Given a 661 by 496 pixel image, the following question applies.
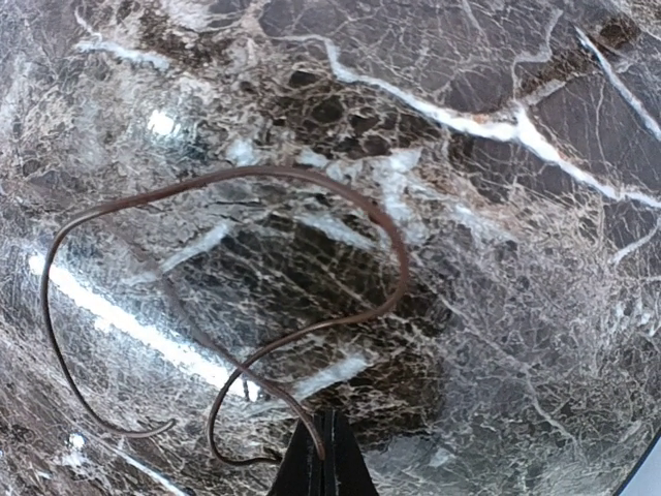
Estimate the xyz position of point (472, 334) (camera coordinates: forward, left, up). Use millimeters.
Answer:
(92, -43, -24)

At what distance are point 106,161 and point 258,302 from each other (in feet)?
0.218

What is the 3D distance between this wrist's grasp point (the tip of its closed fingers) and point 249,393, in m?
0.024

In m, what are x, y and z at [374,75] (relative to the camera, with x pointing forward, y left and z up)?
(0.088, -0.015, 0.047)

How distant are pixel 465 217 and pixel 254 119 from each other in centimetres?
6.3

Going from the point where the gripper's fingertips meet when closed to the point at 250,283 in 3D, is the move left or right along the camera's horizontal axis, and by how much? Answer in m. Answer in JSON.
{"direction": "left", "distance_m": 0.020}

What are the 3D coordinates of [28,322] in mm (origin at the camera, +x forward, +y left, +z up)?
(106, 117, -30)

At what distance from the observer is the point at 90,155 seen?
0.318 ft

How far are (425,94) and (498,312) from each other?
64 millimetres

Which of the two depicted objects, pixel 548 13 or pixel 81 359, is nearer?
pixel 548 13

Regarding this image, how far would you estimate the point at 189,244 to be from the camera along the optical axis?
9.6cm

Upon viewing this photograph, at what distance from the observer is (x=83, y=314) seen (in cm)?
10.2

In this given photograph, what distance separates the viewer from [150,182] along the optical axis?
96mm

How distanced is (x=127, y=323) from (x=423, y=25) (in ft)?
0.422

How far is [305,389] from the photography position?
9.7cm

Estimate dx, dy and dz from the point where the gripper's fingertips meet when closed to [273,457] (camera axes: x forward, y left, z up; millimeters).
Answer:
(7, 16, -16)

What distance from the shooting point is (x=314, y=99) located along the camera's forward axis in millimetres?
90

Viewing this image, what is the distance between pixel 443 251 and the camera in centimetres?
9.1

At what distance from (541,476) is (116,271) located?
165 mm

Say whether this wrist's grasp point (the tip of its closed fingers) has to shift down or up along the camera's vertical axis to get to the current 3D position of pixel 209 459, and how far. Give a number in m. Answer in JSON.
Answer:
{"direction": "down", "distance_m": 0.020}

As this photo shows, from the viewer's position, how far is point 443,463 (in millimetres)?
96

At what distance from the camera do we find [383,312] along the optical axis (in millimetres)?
94

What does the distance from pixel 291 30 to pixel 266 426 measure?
0.118 meters

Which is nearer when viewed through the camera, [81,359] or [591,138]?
[591,138]
